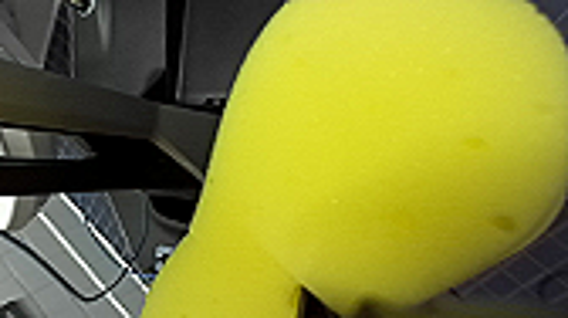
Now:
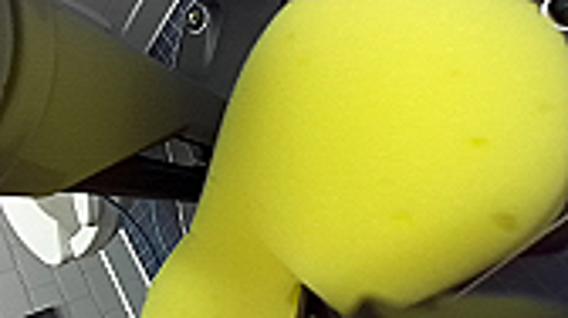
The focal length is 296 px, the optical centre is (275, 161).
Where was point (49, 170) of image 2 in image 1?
out of view
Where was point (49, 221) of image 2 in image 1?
out of view
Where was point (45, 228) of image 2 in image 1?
out of view
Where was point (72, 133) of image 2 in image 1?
out of view
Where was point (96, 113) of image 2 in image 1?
out of view
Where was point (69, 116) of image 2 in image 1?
out of view
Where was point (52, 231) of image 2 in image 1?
out of view
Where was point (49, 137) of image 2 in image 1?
out of view
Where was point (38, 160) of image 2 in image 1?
out of view
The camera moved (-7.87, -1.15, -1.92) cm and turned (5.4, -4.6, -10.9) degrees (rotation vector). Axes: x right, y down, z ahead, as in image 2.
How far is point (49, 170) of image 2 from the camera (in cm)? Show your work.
Match in image 1: out of view, so can't triangulate
Depth ~ 12.1 cm
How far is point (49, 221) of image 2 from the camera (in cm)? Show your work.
Match in image 1: out of view, so can't triangulate
Depth ~ 62.7 cm
